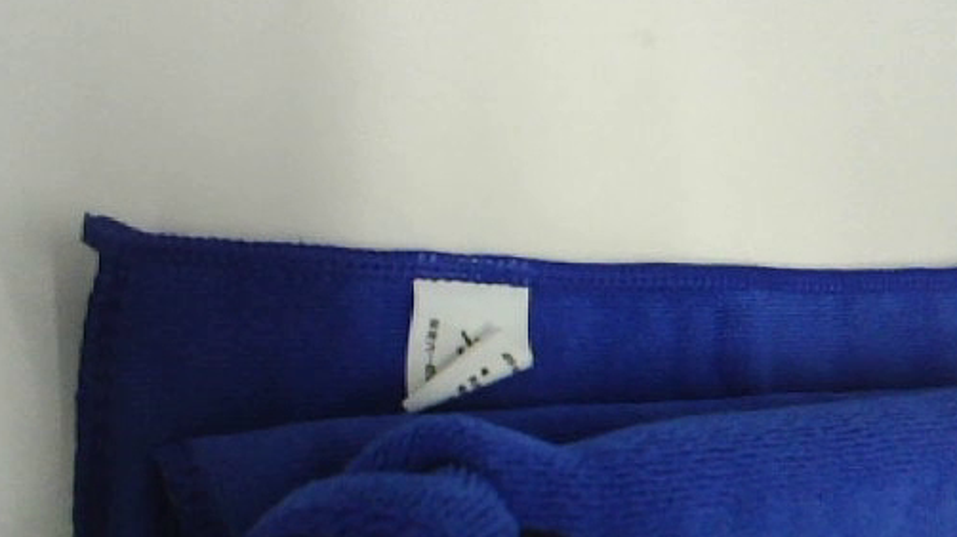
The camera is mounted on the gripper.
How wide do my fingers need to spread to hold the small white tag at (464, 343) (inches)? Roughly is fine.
1 inch.
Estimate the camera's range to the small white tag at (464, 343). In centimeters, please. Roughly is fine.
19 centimeters.
